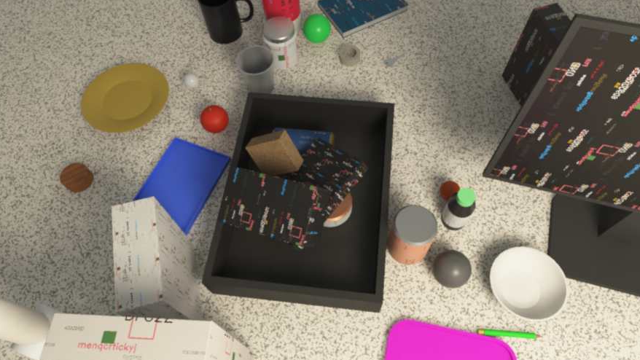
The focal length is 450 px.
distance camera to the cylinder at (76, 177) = 36 inches
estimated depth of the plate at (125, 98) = 41 inches
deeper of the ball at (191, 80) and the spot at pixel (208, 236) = the ball at (191, 80)
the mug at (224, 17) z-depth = 41 inches
